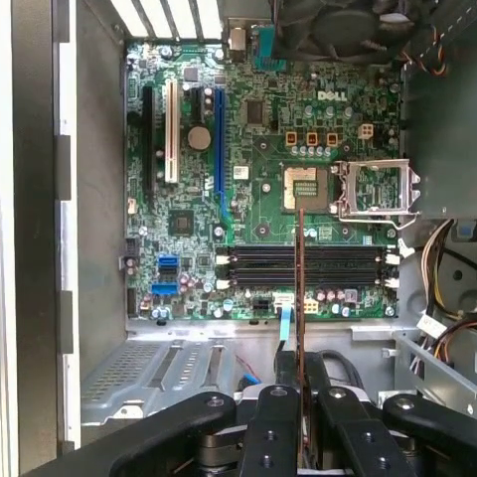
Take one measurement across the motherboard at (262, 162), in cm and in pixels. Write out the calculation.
Actual size ≈ 24.7 cm
Edge pixels: (262, 27), (262, 319)
Apparent size = 319 - 27 = 292 px
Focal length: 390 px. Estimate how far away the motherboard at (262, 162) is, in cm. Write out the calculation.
Distance = focal length × actual size / apparent size = 390 × 24.7 / 292 = 33.0 cm
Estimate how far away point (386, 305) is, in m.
0.366
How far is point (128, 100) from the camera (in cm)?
34.1
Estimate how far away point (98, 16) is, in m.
0.289
